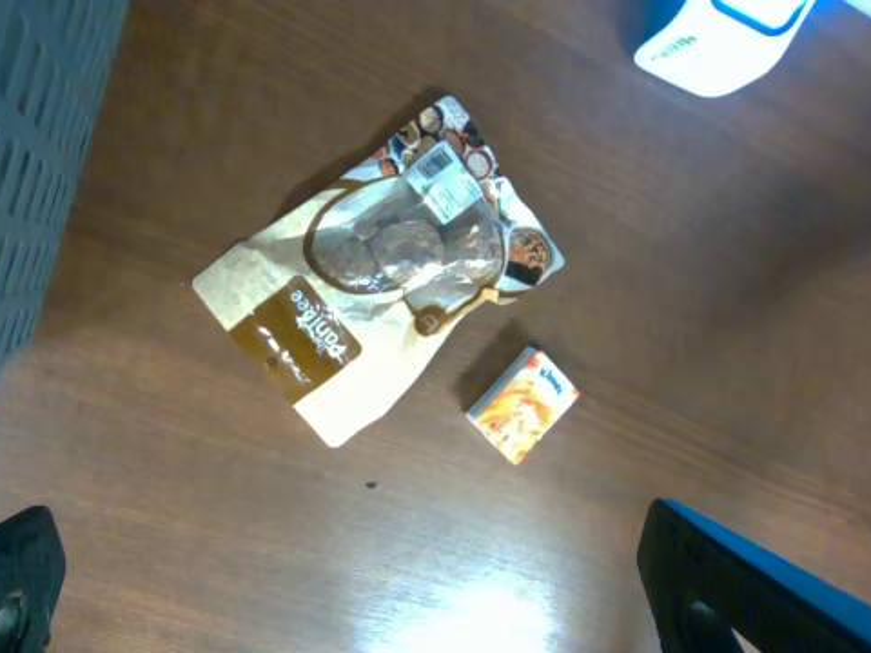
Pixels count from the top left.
**Question:** How far sideways must you move the gripper to be aligned with the packet at (340, 296) (cm)? Leave out the unit. Count left as positive.
**Answer:** 1.2

**Question:** What's the forward offset of the packet at (340, 296) from the fingertips along the tool axis (cm)? Leave out the unit.
**Answer:** 30.5

